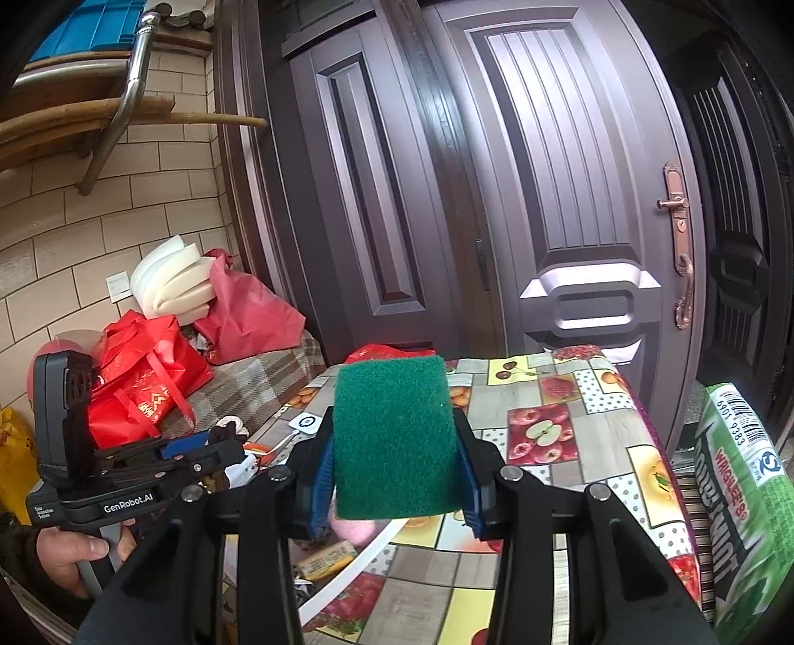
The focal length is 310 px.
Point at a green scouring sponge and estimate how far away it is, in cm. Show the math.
Pixel: (395, 437)
Edges: (334, 441), (456, 434)
Apparent size = sqrt((456 - 334)**2 + (441 - 434)**2) = 122 px
Physical size ~ 4.0 cm
Depth = focal length * physical size / apparent size = 310 * 4.0 / 122 = 10.2 cm
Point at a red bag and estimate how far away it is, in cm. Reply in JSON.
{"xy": [150, 366], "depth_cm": 54.3}
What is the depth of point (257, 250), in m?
1.00
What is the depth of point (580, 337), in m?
0.89
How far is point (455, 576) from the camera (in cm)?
27.7
